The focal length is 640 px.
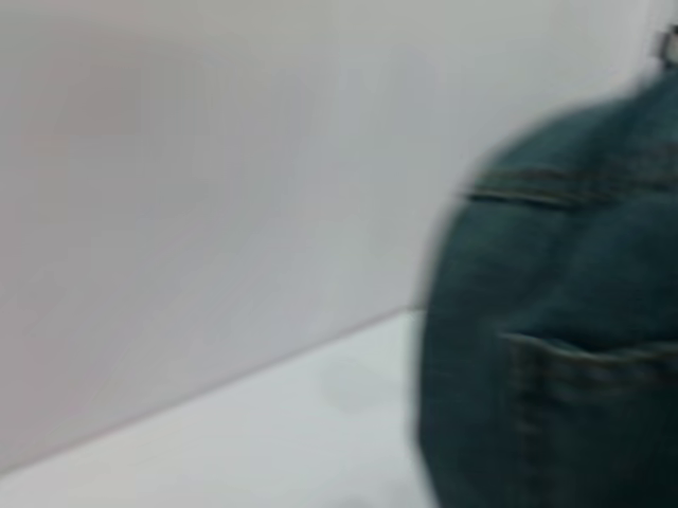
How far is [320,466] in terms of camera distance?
1.298 feet

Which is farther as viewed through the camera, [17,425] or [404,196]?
[404,196]

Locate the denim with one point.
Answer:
(560, 349)

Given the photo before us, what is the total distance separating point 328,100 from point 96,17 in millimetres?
175

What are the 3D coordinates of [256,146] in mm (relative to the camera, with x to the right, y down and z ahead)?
(-45, -67, 390)

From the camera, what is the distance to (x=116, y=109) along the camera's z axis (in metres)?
0.31

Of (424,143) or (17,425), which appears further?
(424,143)

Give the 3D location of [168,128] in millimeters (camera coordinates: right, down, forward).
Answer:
(-84, -67, 336)

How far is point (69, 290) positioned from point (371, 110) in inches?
9.46

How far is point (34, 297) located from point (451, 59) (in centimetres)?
35.3

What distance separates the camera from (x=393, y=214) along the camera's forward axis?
0.54 metres

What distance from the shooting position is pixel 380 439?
1.444 feet

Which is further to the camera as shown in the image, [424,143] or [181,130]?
[424,143]

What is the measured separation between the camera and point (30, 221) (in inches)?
11.89

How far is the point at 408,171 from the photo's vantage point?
0.53 meters

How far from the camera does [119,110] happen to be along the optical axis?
0.31 meters

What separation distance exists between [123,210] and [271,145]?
0.343 ft

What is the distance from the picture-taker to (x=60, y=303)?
1.097 feet
